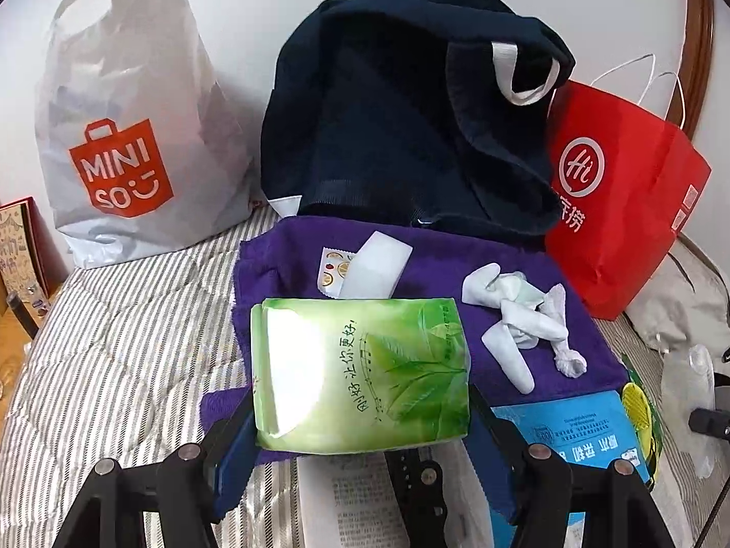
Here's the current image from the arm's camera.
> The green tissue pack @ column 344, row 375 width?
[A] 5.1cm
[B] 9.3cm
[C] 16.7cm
[A]
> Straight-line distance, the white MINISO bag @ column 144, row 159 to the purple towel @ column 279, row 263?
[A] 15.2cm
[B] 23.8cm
[A]
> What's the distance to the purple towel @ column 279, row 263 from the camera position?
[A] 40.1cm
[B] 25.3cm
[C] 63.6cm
[B]
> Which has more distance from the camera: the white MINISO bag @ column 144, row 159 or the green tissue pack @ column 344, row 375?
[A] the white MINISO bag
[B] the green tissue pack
[A]
